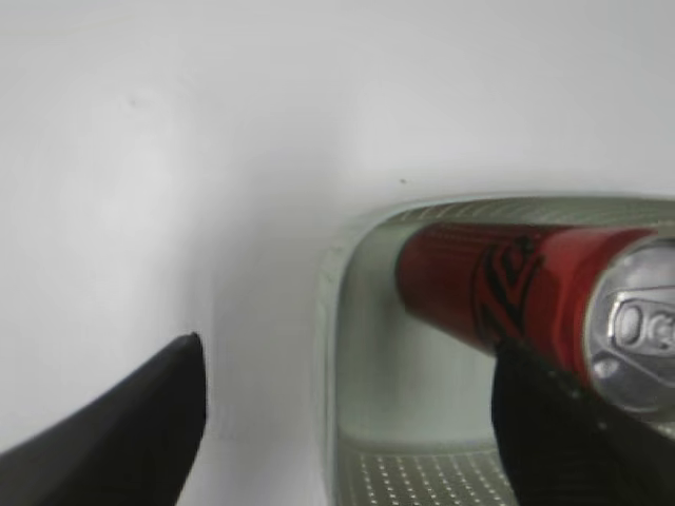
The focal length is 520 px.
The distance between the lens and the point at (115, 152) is 9.5in.
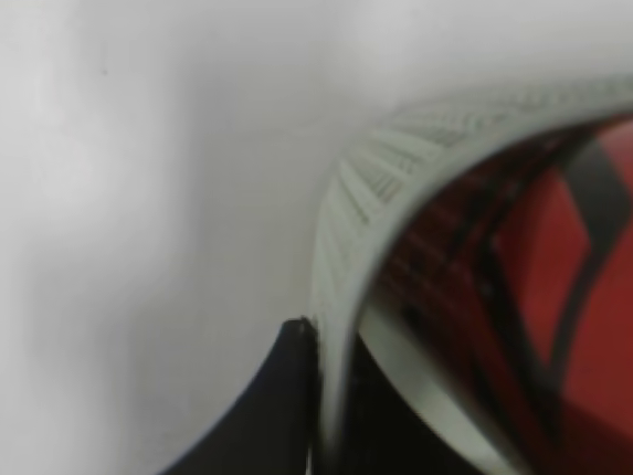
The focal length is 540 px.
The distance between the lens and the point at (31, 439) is 6.9in.
